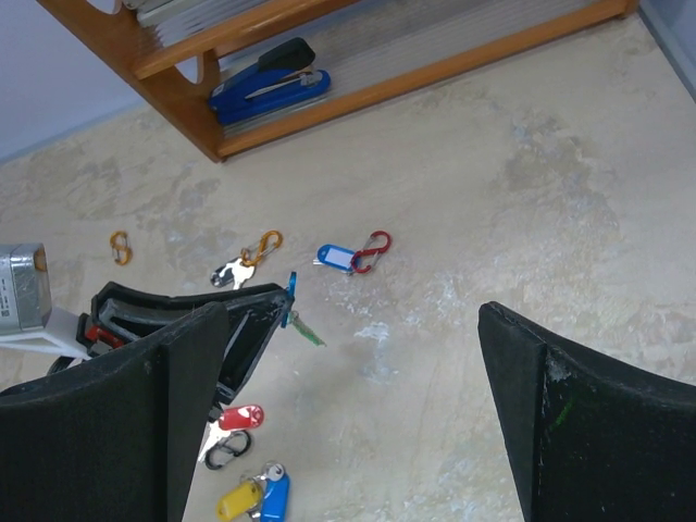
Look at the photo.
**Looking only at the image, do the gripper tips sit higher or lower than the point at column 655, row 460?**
In the image, the gripper tips appear higher than the point at column 655, row 460.

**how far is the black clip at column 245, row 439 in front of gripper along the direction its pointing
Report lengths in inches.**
I'd say 1.9 in.

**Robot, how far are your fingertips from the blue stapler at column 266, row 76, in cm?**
It measures 43.8 cm.

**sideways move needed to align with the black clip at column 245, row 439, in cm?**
From here, 10.6 cm to the left.

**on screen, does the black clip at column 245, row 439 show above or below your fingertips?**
In the image, the black clip at column 245, row 439 is below the fingertips.

